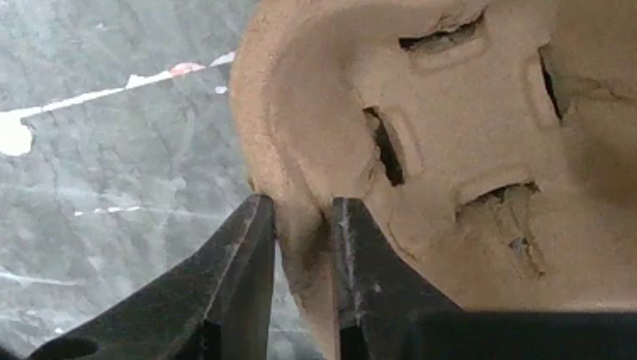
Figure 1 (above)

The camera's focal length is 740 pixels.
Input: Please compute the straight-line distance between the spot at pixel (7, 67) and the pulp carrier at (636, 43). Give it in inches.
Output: The pulp carrier at (636, 43) lies at a distance from the spot at pixel (7, 67) of about 6.7 in.
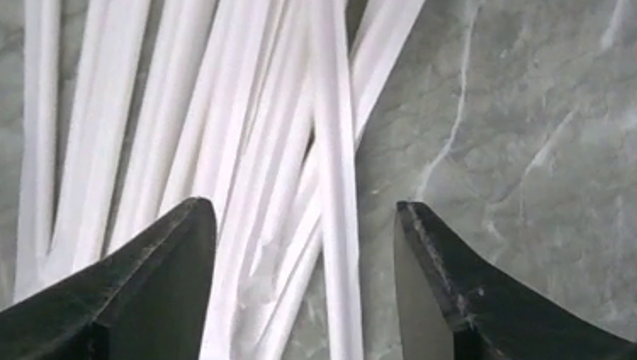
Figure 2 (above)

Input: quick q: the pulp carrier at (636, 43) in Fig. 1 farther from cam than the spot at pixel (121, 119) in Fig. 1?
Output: Nope.
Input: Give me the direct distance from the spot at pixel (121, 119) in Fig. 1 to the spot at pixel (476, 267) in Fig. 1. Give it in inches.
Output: The direct distance between the spot at pixel (121, 119) in Fig. 1 and the spot at pixel (476, 267) in Fig. 1 works out to 4.4 in.
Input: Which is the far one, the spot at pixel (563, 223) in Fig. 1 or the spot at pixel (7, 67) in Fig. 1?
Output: As for the spot at pixel (563, 223) in Fig. 1 and the spot at pixel (7, 67) in Fig. 1, the farther away is the spot at pixel (7, 67) in Fig. 1.
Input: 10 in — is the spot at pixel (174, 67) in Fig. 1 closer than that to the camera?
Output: Yep.
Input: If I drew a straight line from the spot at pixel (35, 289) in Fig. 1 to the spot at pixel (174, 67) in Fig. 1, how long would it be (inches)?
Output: The distance of the spot at pixel (35, 289) in Fig. 1 from the spot at pixel (174, 67) in Fig. 1 is about 3.3 in.
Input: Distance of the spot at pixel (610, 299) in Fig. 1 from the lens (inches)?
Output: Looking through the camera, the spot at pixel (610, 299) in Fig. 1 is about 6.3 in away.
